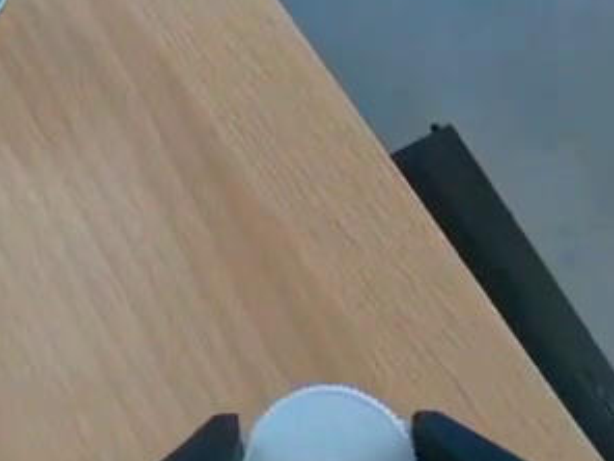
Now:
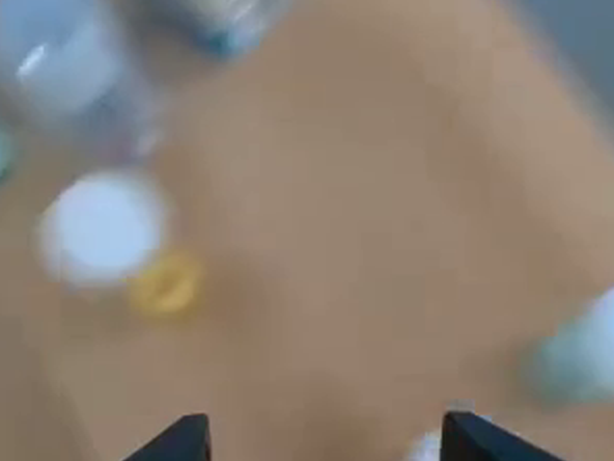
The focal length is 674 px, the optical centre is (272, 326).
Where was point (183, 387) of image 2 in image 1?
out of view
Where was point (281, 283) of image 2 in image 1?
out of view
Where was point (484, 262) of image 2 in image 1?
[211, 334]
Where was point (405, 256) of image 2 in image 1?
[115, 326]
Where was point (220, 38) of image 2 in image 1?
out of view
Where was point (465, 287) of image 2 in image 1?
[186, 366]
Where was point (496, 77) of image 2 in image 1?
[242, 104]
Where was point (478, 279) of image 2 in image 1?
[202, 355]
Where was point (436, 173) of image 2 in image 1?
[161, 221]
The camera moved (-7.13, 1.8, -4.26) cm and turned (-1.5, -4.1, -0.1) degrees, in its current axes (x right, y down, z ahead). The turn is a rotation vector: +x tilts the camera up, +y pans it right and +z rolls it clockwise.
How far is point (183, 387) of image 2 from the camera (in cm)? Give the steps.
In image 1: out of view, so can't triangulate
Estimated depth ≈ 21.6 cm
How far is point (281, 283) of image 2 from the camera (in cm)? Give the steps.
In image 1: out of view, so can't triangulate
Estimated depth ≈ 22.1 cm
